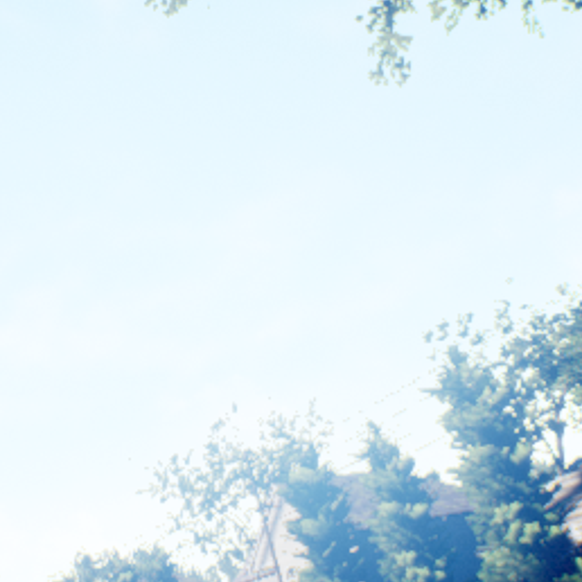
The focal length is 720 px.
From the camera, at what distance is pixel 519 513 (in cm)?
2779

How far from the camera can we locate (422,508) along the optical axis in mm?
31400

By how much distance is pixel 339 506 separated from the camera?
119ft

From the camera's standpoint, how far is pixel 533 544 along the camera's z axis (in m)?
27.0

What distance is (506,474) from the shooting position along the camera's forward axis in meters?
28.5

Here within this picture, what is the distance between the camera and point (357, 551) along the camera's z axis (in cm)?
3513

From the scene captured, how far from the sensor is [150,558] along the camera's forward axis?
1922 inches
